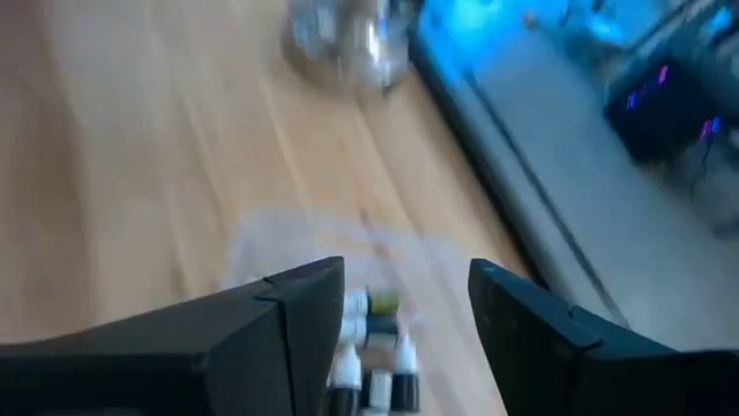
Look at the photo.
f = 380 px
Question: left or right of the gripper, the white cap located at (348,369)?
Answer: Going by the photo, left.

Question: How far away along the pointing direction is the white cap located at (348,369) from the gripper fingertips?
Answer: Estimated 7.7 cm.

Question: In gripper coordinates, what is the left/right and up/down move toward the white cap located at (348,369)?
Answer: It's 2.8 cm left and 10.8 cm down in the gripper's frame.

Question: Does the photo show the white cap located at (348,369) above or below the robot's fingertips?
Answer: In the photo, the white cap located at (348,369) is below the robot's fingertips.

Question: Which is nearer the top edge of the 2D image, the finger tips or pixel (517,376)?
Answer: The finger tips are nearer the top of the 2D image than pixel (517,376).

